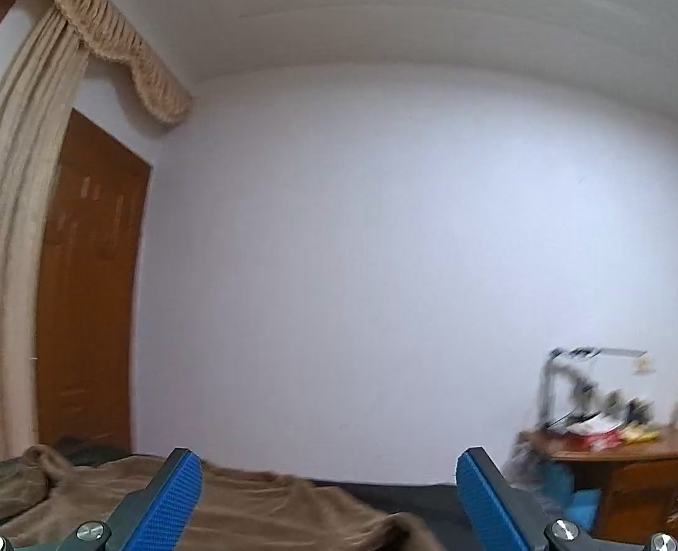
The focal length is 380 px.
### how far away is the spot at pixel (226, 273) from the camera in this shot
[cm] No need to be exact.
The spot at pixel (226, 273) sits about 208 centimeters away.

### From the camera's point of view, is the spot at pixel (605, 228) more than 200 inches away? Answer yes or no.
no

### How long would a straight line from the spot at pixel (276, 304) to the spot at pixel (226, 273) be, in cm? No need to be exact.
Roughly 35 centimeters.

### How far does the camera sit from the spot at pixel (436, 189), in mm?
The spot at pixel (436, 189) sits about 2028 millimeters away.

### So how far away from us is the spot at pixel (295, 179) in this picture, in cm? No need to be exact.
214 centimeters.

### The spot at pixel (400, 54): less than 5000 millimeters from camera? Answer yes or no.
yes

